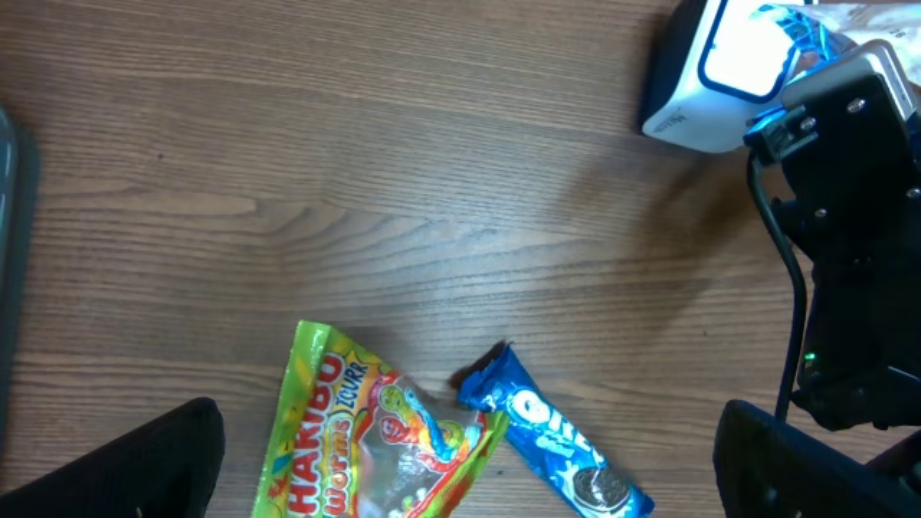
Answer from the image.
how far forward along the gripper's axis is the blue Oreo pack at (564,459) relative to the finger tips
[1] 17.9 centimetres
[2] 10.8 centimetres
[1]
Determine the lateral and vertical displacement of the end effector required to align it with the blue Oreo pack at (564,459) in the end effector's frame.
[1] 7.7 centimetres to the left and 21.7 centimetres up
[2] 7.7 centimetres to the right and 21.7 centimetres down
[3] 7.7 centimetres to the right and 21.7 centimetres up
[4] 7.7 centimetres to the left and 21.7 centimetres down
[2]
